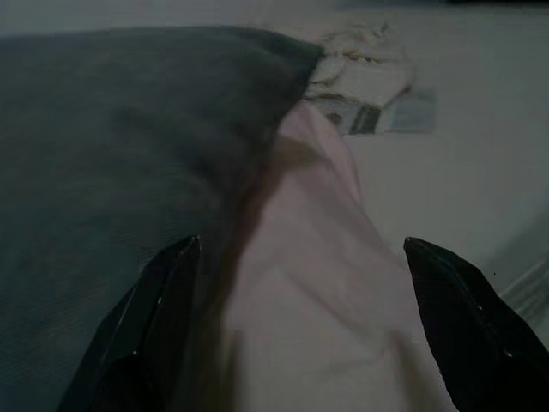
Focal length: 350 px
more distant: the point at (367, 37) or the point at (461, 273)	point at (367, 37)
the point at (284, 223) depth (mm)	236
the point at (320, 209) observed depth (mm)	264
